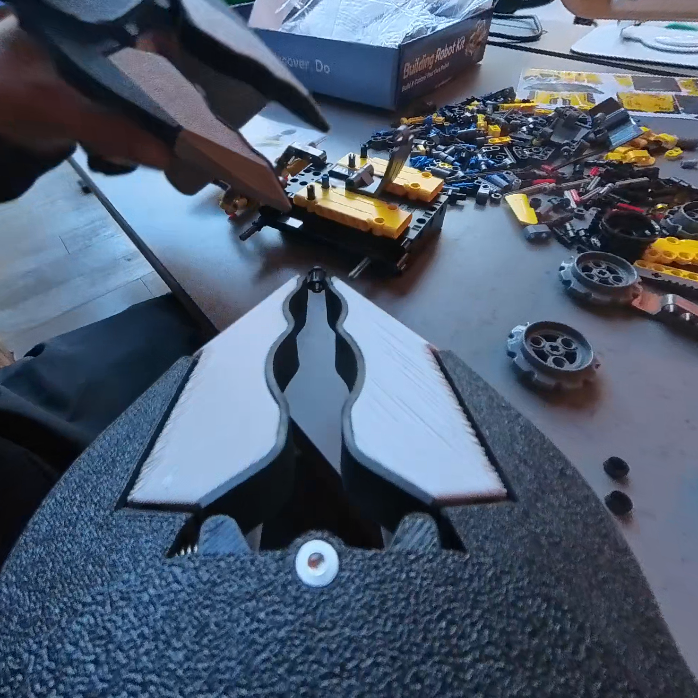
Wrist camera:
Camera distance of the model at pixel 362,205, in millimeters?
around 226 millimeters

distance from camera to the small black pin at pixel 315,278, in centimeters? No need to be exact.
around 15 centimeters

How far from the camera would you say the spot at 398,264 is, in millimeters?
around 225 millimeters

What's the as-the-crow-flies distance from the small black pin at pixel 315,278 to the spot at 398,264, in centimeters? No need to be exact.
around 9 centimeters

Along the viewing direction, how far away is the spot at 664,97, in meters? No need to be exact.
around 0.40 meters

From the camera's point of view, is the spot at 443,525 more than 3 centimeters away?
yep

